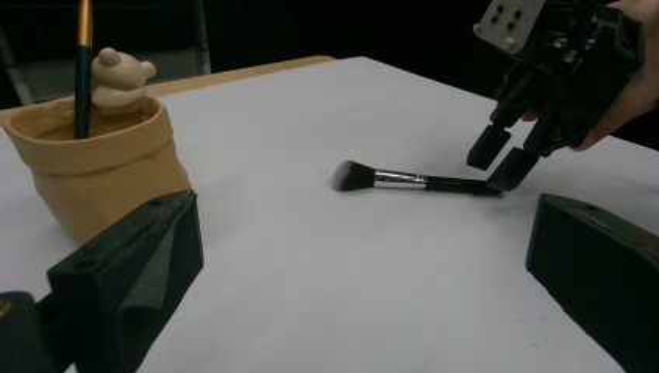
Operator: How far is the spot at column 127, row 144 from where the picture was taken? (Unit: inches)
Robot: 7.2
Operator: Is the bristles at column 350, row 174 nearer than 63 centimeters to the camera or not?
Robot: Yes.
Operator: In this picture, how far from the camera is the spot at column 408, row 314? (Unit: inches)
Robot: 7.7
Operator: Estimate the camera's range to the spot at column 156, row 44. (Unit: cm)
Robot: 155.6
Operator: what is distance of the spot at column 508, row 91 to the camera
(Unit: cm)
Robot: 28.4
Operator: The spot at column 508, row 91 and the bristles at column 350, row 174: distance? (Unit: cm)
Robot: 15.0
